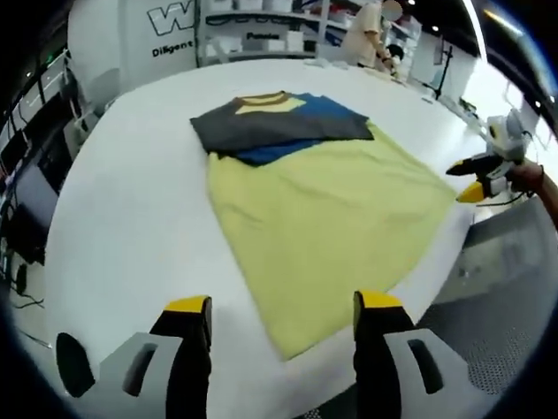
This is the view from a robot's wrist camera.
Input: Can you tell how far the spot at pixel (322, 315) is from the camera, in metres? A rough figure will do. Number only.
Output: 0.13
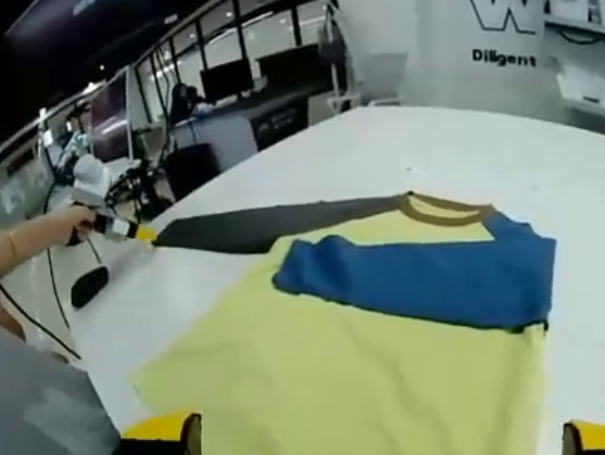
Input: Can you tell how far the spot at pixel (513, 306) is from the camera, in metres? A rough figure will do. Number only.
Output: 0.23
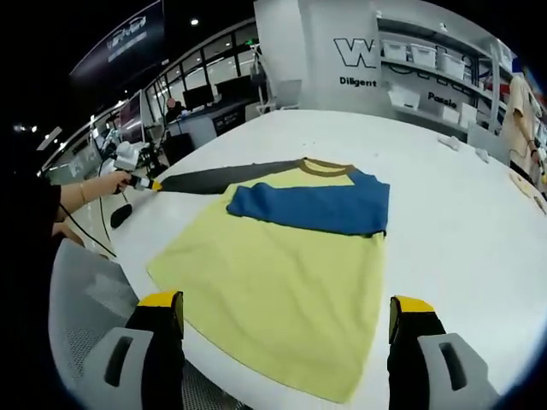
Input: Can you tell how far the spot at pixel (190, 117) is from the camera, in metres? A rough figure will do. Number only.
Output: 2.00
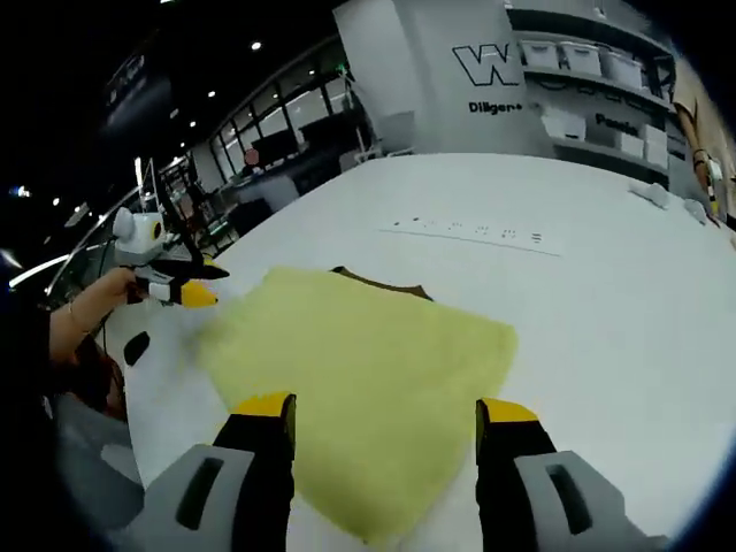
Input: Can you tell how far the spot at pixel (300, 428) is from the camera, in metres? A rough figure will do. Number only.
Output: 0.17
